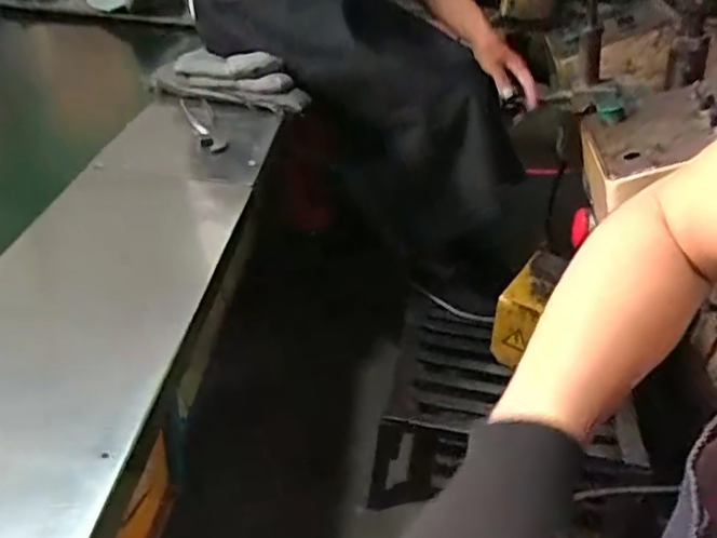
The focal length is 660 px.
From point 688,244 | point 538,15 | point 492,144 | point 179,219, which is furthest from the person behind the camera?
point 538,15

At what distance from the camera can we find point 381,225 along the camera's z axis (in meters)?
1.452

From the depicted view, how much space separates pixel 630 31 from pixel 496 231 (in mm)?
542

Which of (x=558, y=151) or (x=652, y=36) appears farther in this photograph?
(x=558, y=151)

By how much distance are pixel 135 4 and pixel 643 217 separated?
138.6 centimetres

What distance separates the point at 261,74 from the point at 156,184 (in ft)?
0.945

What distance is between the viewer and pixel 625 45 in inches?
49.04

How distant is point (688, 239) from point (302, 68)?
3.032 ft

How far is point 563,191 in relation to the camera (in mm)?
1643

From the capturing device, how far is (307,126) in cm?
117.4

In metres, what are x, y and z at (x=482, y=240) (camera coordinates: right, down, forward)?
(0.305, -0.071, 1.632)

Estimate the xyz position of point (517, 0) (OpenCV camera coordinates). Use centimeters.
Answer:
(44.3, -74.6, 183.8)

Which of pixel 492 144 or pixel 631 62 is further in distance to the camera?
pixel 492 144

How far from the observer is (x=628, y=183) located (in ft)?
2.766

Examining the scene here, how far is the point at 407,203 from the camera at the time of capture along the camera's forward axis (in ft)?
4.676

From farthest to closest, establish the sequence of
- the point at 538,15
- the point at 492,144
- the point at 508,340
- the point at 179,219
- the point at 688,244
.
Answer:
the point at 538,15, the point at 492,144, the point at 508,340, the point at 179,219, the point at 688,244

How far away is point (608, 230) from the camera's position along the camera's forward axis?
42.3cm

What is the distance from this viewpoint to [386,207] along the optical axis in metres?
1.420

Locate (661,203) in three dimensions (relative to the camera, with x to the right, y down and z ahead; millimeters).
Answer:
(184, -40, 402)

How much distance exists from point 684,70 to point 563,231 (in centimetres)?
67.1

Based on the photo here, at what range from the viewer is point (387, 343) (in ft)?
4.603

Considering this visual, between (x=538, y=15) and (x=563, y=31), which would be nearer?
(x=563, y=31)

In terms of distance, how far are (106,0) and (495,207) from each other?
39.94 inches
